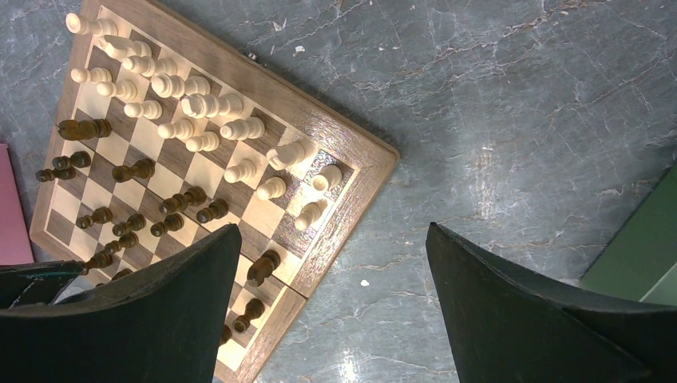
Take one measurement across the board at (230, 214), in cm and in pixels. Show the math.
Real span ≈ 28.6 cm
Edge pixels: (59, 104), (324, 274)
Apparent span = sqrt((324 - 59)^2 + (274 - 104)^2) = 315 px
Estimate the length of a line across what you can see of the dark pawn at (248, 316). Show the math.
Real span ≈ 3.2 cm
Edge pixels: (236, 332), (260, 301)
Apparent span = sqrt((260 - 236)^2 + (332 - 301)^2) = 39 px
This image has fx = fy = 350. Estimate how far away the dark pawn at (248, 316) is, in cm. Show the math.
Distance from the camera = focal length * real span / apparent span = 350 * 3.2 / 39 = 28.7 cm
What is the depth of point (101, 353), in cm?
6.3
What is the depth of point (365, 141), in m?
0.249
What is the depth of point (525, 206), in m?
0.255
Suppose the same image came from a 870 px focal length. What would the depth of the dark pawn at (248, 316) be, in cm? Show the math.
Distance from the camera = focal length * real span / apparent span = 870 * 3.2 / 39 = 71.4 cm
